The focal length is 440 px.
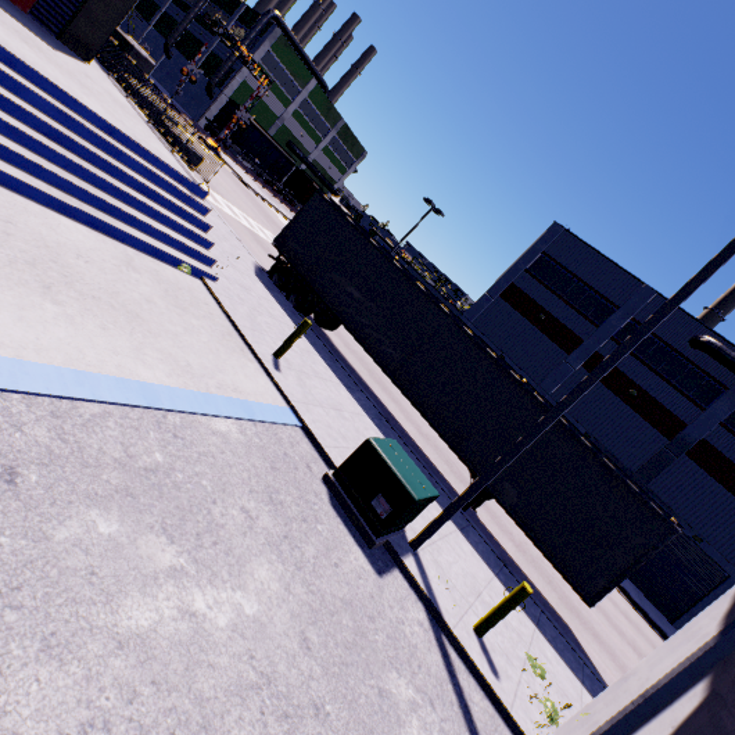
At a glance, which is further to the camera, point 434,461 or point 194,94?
point 194,94

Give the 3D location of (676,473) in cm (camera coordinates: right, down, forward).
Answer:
(1924, 653, 2757)

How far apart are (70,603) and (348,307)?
40.4ft

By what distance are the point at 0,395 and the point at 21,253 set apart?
3.05 m

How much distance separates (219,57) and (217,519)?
6598 cm

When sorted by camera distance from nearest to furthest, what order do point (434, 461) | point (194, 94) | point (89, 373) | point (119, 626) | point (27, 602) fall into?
point (27, 602) → point (119, 626) → point (89, 373) → point (434, 461) → point (194, 94)

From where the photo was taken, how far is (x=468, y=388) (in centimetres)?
1282

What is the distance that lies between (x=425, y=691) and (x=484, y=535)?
6.80 meters

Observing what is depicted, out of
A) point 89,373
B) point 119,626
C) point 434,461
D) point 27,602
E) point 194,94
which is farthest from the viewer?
point 194,94

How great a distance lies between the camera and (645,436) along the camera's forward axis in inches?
1126

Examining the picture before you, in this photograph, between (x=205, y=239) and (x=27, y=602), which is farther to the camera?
(x=205, y=239)

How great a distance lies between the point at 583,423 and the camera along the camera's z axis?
3030 cm

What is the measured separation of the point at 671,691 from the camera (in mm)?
5944

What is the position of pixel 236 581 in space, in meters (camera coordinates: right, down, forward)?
(-1.39, 2.27, 4.91)

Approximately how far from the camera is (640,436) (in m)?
28.7

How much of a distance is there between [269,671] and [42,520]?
246 cm

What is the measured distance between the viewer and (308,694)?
454 centimetres

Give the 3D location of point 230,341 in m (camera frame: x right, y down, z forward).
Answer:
(-2.93, -0.58, 9.64)

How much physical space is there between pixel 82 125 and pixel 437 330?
10.0 meters

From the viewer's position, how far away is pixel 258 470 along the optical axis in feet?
22.3

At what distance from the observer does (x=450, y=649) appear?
702cm

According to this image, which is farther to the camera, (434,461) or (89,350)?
(434,461)

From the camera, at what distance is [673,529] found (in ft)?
33.4
